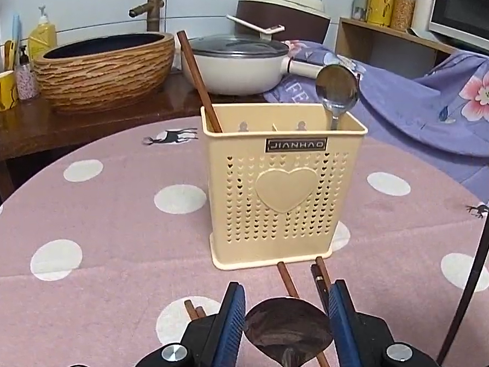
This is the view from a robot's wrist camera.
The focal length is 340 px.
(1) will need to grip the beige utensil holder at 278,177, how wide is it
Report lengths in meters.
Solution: About 0.131 meters.
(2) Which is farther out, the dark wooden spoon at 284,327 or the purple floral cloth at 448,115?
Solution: I think the purple floral cloth.
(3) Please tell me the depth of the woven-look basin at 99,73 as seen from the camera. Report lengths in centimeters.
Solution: Close to 59.2 centimeters.
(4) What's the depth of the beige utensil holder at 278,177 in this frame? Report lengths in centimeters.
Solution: Approximately 29.0 centimeters.
